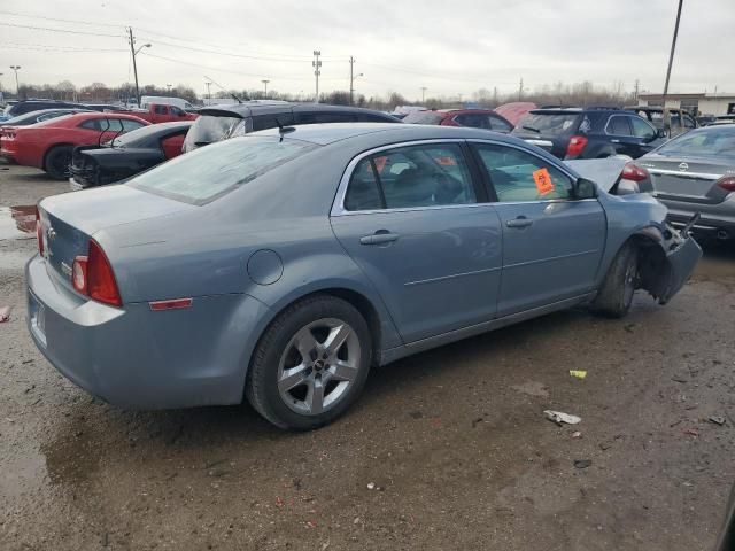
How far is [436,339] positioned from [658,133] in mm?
10012

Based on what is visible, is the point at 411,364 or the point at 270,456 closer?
the point at 270,456

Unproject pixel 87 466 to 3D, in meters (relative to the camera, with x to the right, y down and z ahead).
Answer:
(-1.34, 0.91, 2.82)

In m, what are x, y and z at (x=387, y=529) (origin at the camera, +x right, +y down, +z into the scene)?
(0.08, 1.05, 2.43)

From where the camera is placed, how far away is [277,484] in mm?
2703

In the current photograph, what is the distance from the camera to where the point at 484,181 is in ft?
12.3

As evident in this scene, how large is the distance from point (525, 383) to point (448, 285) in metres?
0.85

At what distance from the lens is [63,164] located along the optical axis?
508 inches

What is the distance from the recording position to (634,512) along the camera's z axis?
2.56 meters

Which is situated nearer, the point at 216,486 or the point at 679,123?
the point at 216,486

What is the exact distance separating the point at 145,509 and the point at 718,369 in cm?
367

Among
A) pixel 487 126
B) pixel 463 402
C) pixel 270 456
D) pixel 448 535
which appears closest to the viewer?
pixel 448 535

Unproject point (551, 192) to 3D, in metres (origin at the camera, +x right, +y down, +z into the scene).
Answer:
(1.30, -0.59, 4.15)

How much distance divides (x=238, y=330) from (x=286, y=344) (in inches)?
10.9

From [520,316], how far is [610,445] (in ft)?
3.88

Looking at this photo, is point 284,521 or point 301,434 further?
point 301,434

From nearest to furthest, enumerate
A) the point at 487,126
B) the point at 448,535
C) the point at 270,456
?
the point at 448,535 → the point at 270,456 → the point at 487,126

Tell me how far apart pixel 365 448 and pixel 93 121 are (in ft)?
40.8

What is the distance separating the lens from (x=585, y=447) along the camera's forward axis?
9.99ft

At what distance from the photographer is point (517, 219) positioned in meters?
3.80

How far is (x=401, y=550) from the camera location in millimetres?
2316

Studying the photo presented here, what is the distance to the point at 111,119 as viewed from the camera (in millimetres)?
13242

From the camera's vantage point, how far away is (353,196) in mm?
3180
